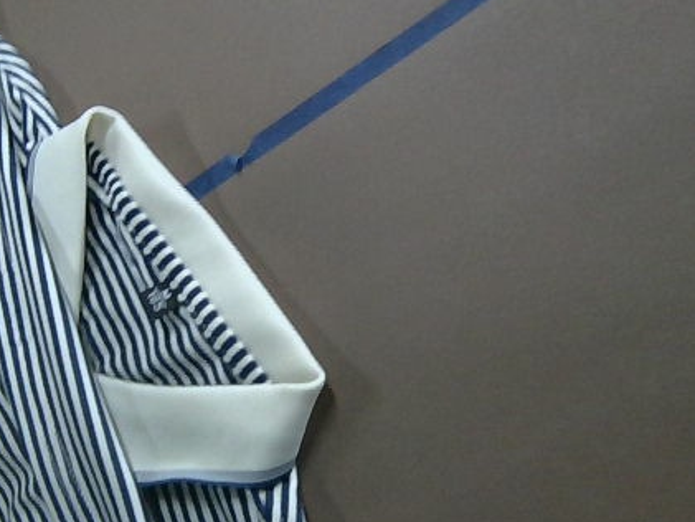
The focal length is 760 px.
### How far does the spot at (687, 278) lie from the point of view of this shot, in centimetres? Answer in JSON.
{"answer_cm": 26.7}

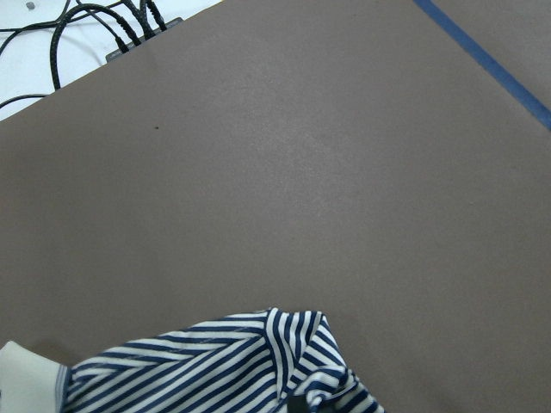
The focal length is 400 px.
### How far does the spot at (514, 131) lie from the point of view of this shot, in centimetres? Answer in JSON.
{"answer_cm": 24.9}

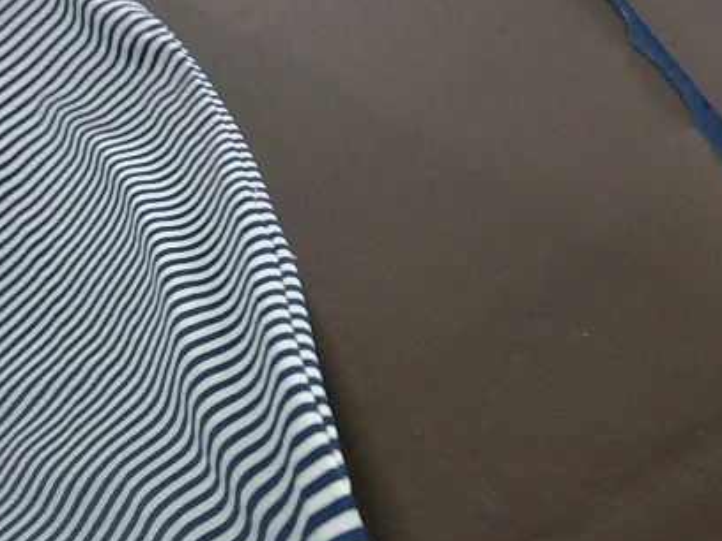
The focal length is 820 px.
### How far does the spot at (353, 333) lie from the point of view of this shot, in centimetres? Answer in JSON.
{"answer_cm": 32.6}

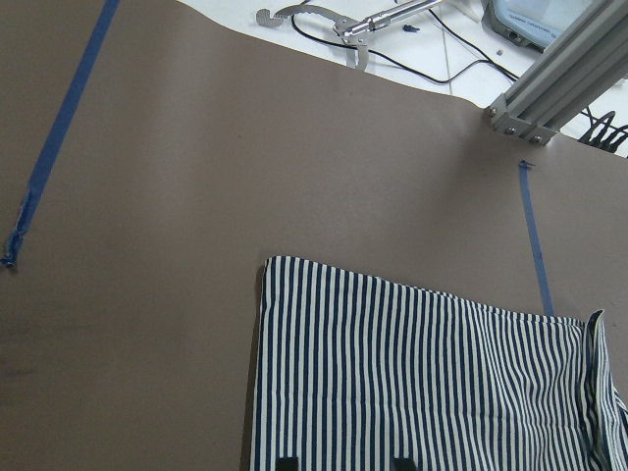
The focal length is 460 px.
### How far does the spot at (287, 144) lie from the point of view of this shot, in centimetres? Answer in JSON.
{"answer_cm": 37.1}

